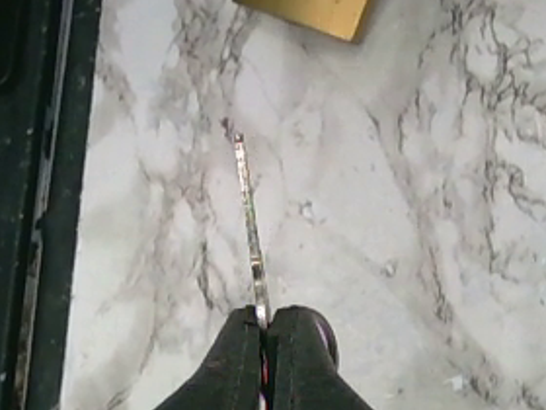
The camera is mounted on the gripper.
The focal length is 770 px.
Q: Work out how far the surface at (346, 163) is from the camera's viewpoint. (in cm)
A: 33.4 cm or so.
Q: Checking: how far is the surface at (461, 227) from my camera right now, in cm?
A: 30.7 cm, roughly.
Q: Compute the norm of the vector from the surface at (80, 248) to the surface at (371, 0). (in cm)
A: Straight line: 17.7 cm.
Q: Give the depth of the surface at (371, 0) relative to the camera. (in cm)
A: 34.4 cm from the camera.
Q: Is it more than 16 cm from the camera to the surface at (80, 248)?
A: yes
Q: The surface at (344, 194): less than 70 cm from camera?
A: yes
